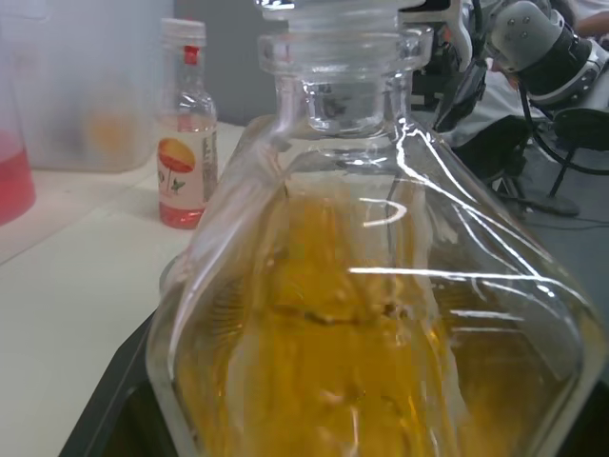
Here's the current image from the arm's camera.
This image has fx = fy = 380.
Depth comparison of point (28, 172) and point (510, 35): the farther is point (28, 172).
Depth comparison of point (117, 187) and point (5, 104): the farther is point (117, 187).
The scene depth at point (591, 98) is 0.305 meters.
Point (591, 98) and point (202, 35) are 0.331 meters apart.
Seen from the camera, point (202, 35) lies at a depth of 0.321 meters.
The image puts point (541, 94) at a depth of 0.332 meters.
Taking depth into account, point (117, 187) and point (28, 172) are 0.100 meters apart.
